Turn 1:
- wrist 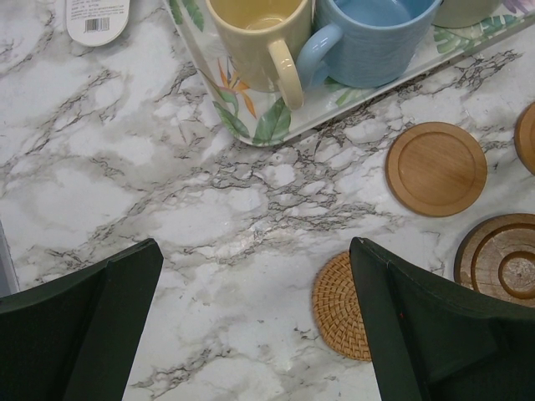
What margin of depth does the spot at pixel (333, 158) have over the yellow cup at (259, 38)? About 7.8 cm.
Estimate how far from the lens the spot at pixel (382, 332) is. About 11.0 cm.
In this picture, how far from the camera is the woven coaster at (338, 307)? About 29.3 cm.
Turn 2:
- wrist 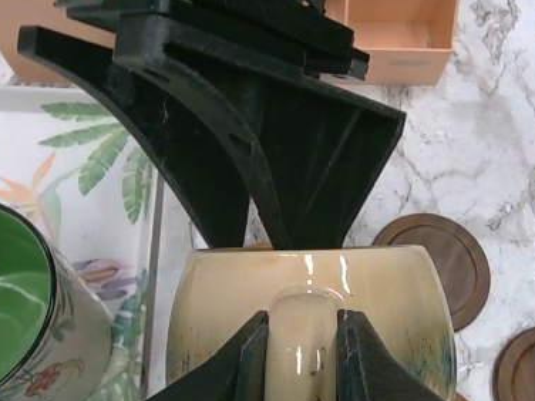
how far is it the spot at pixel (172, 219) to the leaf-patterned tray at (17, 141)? About 12.4 cm.
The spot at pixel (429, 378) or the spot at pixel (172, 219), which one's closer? The spot at pixel (429, 378).
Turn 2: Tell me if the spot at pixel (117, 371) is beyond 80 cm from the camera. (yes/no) No.
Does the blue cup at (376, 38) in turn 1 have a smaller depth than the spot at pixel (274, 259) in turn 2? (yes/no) No.
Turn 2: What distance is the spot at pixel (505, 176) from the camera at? About 41.9 cm.
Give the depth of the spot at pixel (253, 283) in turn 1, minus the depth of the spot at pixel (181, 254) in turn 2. -8.3 cm.
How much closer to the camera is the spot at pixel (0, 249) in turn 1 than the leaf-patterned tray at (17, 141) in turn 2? 8.6 cm.
